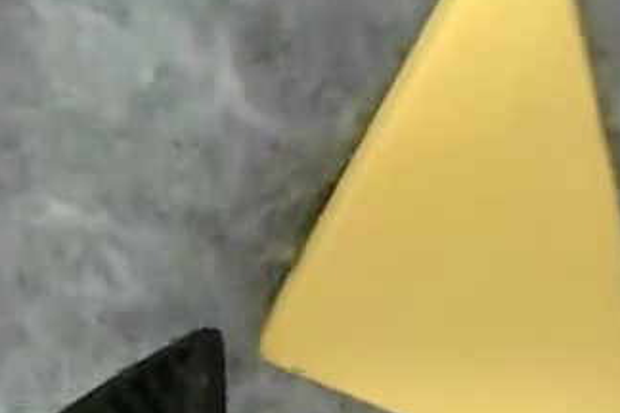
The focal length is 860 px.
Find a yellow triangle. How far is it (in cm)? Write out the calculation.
Pixel: (490, 222)
Opposite edges: (296, 257), (616, 188)
Apparent span = sqrt((616 - 296)^2 + (257 - 188)^2) = 327 px
Actual span: about 4.3 cm
Distance from the camera = focal length * actual span / apparent span = 860 * 4.3 / 327 = 11.3 cm
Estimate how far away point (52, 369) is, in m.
0.13
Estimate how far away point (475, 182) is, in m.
0.11
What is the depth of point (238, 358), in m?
0.13
